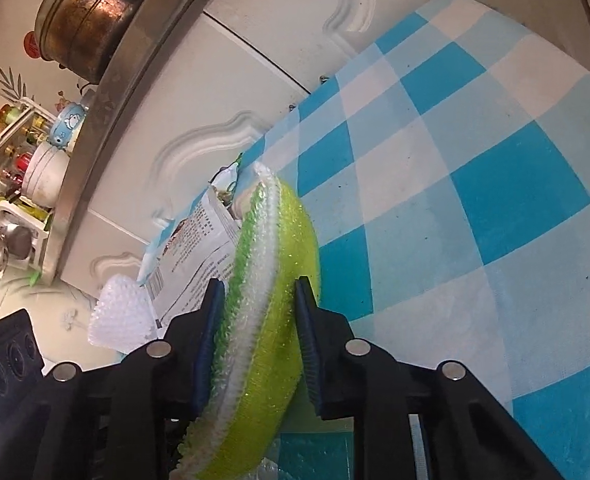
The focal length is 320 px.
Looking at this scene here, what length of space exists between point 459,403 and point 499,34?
0.22 metres

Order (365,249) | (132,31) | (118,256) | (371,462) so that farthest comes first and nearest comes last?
(118,256) > (132,31) > (365,249) > (371,462)

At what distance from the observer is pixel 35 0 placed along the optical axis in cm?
51.2

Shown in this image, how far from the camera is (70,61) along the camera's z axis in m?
0.42

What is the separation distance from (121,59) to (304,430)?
37.8 cm

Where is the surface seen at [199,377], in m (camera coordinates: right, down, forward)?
(-0.025, 0.038, 0.077)

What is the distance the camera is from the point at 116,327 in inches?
11.04

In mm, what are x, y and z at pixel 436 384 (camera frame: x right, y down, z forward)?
(37, 37, 70)

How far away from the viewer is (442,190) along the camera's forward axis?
149 mm

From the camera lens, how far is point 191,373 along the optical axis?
0.250ft

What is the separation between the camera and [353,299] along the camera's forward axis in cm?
16.2

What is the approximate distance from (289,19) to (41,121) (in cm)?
86.5

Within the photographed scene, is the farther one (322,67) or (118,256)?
(118,256)

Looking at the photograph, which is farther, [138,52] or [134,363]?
[138,52]

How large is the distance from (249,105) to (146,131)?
15.0 cm

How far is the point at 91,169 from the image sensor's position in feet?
1.32

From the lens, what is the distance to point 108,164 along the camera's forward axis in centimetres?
41.8

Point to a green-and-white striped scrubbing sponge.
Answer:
(261, 279)
